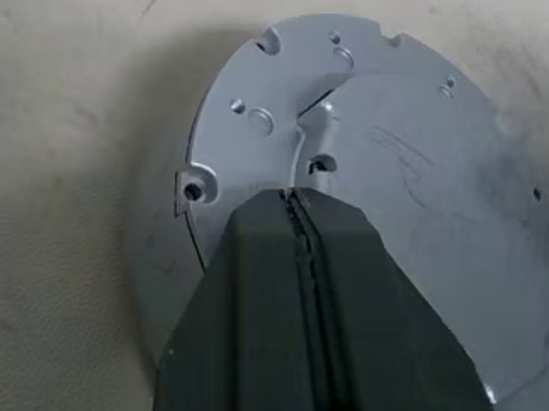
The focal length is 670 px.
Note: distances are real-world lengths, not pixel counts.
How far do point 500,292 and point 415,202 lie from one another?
2.3 centimetres

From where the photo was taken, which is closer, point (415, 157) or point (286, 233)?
point (286, 233)

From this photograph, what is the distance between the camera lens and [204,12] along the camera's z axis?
162 millimetres

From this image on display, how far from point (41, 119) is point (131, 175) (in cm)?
2.1

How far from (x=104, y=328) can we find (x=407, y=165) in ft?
0.206

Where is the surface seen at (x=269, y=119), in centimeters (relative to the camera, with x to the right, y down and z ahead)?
(-0.1, -1.5, 11.7)

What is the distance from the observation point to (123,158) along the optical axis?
0.444ft

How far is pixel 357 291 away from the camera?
2.74 inches

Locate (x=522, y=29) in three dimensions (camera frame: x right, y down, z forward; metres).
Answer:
(0.093, -0.067, 0.255)

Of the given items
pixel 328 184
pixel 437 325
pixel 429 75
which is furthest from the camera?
pixel 429 75

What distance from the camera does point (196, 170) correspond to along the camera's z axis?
106 mm

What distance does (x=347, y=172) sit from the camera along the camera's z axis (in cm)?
11.8

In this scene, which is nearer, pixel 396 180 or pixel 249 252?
pixel 249 252

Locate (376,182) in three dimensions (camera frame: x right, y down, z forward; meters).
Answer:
(0.018, -0.004, 0.121)

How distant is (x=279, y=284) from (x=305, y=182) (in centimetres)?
4.5

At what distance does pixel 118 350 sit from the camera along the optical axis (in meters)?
0.121

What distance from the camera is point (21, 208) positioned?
11.9 cm

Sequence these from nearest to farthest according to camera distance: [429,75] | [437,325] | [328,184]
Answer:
[437,325]
[328,184]
[429,75]

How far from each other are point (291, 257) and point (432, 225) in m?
0.058

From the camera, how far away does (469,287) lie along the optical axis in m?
0.124

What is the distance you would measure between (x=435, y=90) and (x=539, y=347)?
0.174 ft

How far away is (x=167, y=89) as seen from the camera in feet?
0.485

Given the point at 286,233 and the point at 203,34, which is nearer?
the point at 286,233
